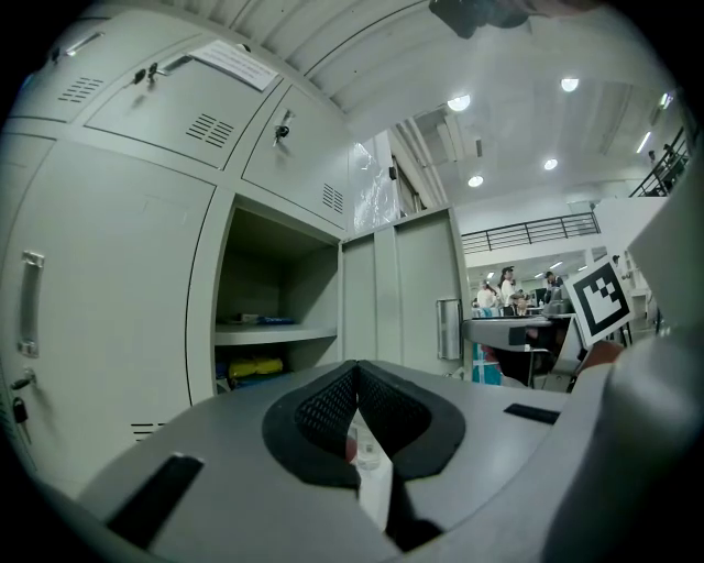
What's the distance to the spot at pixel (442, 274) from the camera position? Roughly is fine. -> Approx. 9in
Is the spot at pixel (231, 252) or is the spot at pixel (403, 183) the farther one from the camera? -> The spot at pixel (403, 183)
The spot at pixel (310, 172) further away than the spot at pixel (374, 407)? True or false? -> True
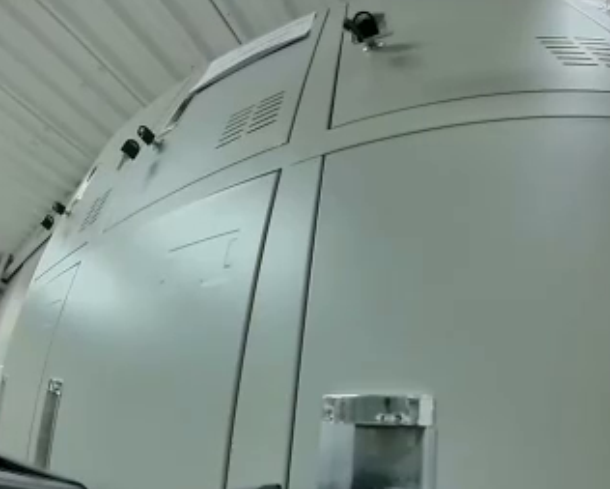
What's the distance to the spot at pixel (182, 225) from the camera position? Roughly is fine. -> Approx. 9in
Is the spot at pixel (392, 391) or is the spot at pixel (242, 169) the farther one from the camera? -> The spot at pixel (242, 169)
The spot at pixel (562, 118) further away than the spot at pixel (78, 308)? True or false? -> False
